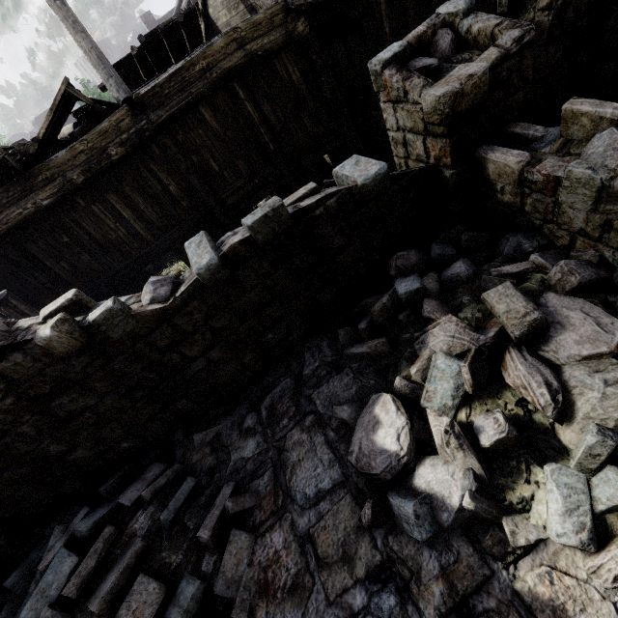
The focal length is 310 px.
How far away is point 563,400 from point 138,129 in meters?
9.82

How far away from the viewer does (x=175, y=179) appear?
8.63m

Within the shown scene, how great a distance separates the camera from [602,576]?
2443 mm

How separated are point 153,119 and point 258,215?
6.37m

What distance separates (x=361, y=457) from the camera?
361cm

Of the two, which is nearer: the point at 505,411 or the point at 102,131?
the point at 505,411

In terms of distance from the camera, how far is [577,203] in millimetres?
3352

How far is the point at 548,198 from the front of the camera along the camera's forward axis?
3676 mm

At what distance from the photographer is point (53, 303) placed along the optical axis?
13.1 feet

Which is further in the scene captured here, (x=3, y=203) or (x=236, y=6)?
(x=236, y=6)

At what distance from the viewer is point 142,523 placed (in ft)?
13.3

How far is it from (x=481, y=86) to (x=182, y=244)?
27.6 ft

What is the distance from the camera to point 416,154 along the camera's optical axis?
475 centimetres

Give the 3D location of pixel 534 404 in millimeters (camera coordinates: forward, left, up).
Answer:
(2857, -2085, -880)

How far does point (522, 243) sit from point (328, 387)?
131 inches

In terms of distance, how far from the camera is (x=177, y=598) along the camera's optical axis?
134 inches

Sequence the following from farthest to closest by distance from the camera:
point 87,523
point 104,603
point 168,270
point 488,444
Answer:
point 168,270 → point 87,523 → point 104,603 → point 488,444

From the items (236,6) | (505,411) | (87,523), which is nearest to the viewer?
(505,411)

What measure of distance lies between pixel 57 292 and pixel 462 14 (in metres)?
10.8

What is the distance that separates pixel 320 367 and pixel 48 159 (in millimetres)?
8247

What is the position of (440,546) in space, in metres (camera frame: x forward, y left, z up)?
(3.00, -1.28, -2.30)

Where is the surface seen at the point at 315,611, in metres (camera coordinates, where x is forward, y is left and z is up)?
(3.14, -0.06, -3.07)

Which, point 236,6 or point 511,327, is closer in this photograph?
point 511,327
